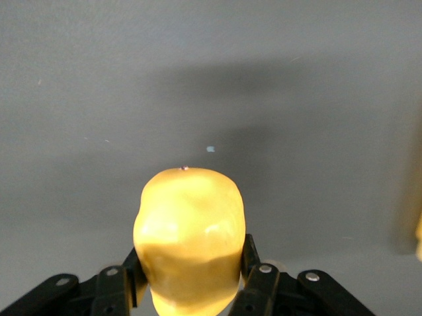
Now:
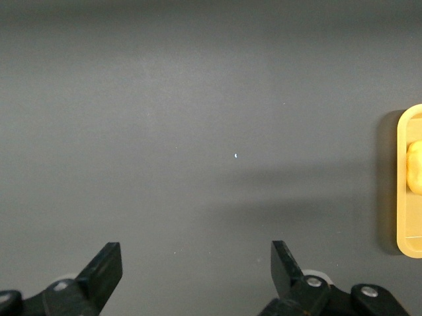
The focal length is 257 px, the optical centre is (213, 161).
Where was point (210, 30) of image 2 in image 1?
out of view
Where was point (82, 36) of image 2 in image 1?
out of view
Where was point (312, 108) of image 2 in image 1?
[341, 65]
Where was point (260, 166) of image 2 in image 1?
[250, 162]
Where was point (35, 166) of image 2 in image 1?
out of view
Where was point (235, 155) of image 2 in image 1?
[209, 148]
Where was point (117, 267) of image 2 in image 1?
on the gripper
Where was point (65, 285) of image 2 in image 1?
on the gripper
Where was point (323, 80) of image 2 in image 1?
[368, 13]
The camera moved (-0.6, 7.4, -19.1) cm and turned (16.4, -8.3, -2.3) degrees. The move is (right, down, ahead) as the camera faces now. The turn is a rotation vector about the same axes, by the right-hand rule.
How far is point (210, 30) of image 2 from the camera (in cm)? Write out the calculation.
Same point in image 1: out of view, so can't triangulate
Depth by eye ≈ 42.5 cm
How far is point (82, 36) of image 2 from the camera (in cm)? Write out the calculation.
Same point in image 1: out of view, so can't triangulate
Depth by eye ≈ 43.5 cm
